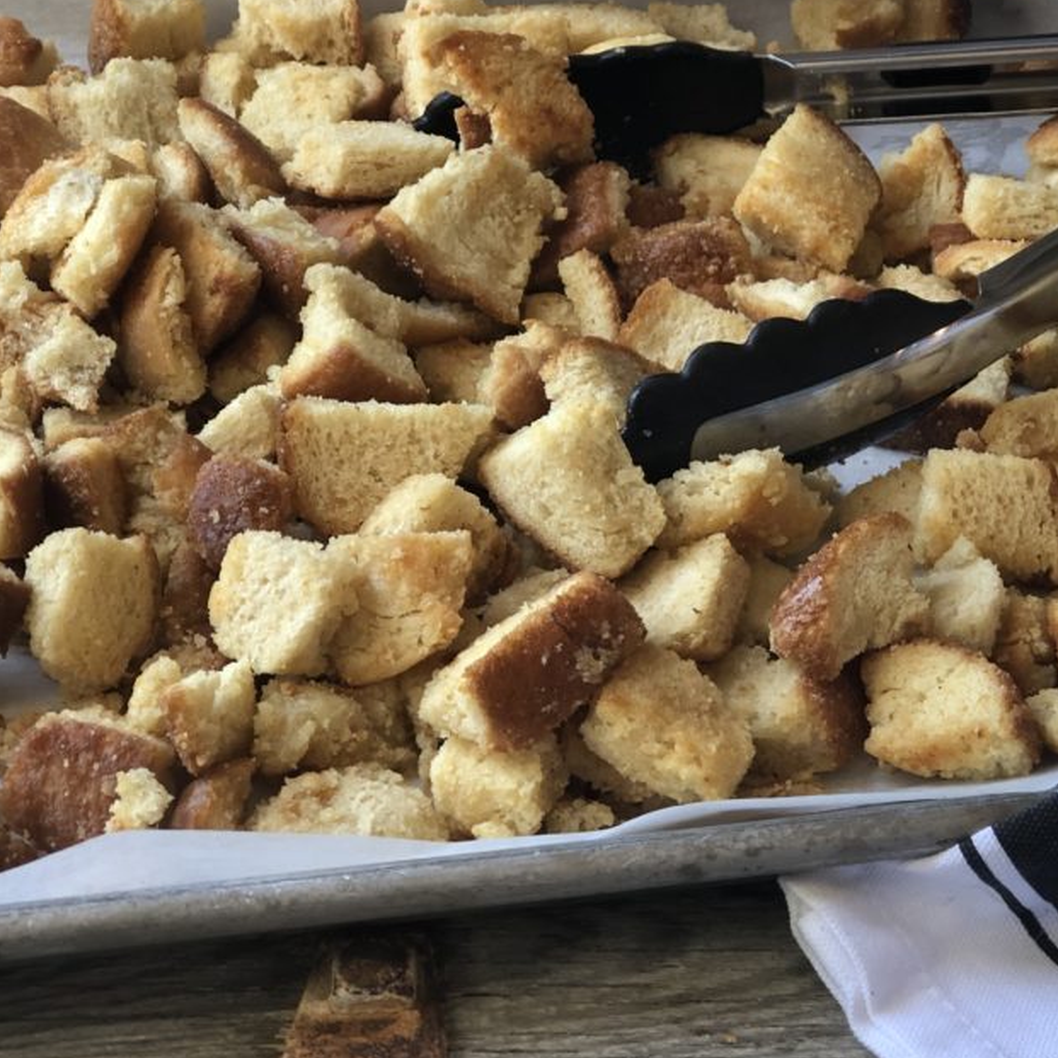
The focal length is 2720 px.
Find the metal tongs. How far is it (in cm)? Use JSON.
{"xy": [1055, 271], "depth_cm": 55.7}
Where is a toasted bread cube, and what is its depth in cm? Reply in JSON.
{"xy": [532, 665], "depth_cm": 50.2}
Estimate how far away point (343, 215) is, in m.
0.607
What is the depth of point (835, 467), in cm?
58.5
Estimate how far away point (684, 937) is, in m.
0.501
